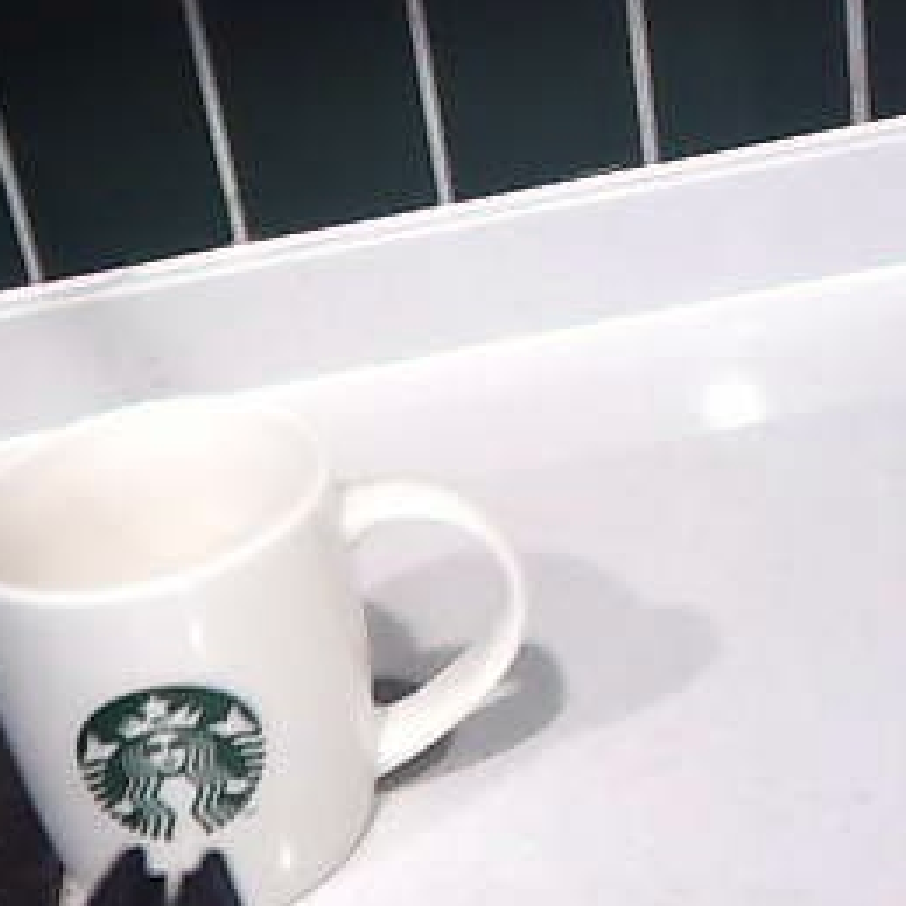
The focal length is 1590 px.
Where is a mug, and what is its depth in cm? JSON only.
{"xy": [197, 701], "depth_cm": 32.6}
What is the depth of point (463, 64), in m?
0.57
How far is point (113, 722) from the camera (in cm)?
32.7
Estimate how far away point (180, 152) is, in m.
0.58
